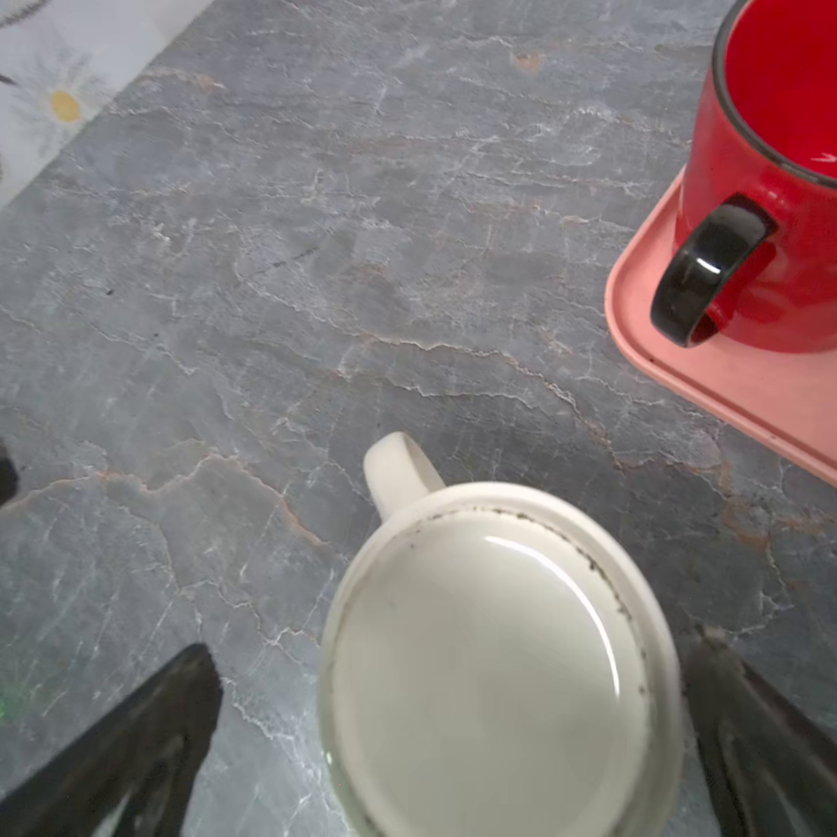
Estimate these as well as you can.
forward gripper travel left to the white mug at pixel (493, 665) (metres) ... 0.006
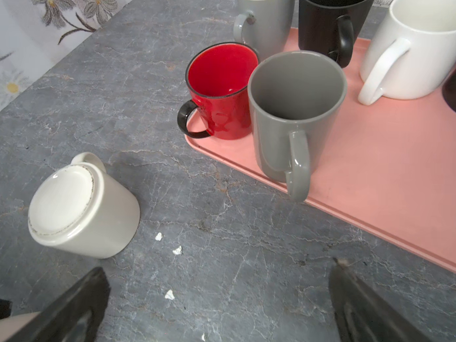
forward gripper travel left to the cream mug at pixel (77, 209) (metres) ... 0.107
